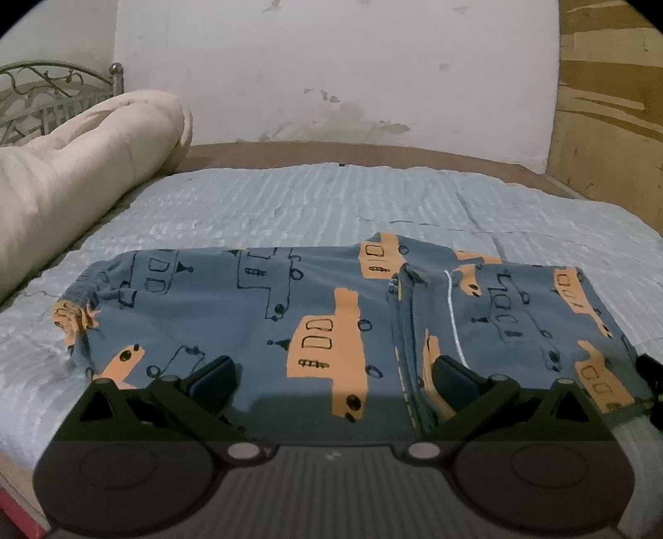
Q: camera to point (505, 185) distance pls
A: 51.4 cm
Q: Where in the image can you see the pants?
A: (315, 315)
Q: How far off is the light blue bedspread at (315, 199) from whoever took this picture?
A: 42.4 cm
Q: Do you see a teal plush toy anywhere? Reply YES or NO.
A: NO
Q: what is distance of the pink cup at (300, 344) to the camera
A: no pink cup in this image
Q: Locate the white drawstring and estimate the distance from the camera (cm).
A: (453, 320), 18.8 cm
